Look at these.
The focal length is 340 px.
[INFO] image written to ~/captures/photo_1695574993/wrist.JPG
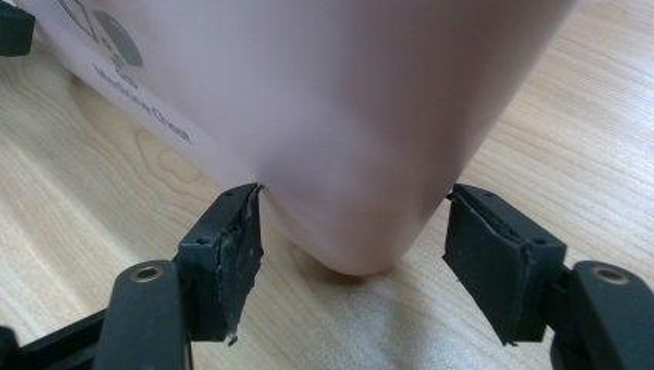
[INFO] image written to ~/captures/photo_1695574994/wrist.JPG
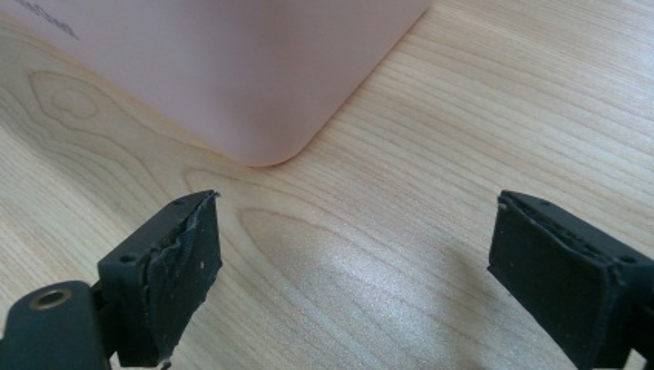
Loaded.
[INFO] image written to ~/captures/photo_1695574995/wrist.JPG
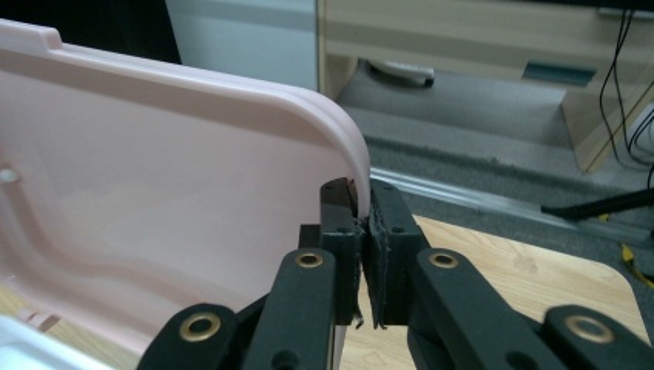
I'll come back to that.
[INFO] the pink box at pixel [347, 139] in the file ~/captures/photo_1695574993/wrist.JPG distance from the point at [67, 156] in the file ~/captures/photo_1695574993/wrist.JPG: 15.8 centimetres
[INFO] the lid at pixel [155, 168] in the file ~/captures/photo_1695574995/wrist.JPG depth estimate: 17.2 centimetres
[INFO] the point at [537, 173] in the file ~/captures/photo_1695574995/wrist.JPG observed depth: 131.7 centimetres
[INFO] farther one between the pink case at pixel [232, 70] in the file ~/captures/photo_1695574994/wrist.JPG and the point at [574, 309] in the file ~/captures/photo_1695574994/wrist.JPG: the pink case at pixel [232, 70] in the file ~/captures/photo_1695574994/wrist.JPG
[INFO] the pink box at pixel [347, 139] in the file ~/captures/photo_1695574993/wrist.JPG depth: 6.0 centimetres
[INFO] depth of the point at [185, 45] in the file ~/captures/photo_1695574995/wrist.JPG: 159.5 centimetres
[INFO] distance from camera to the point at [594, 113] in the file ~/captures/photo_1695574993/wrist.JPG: 17.9 centimetres
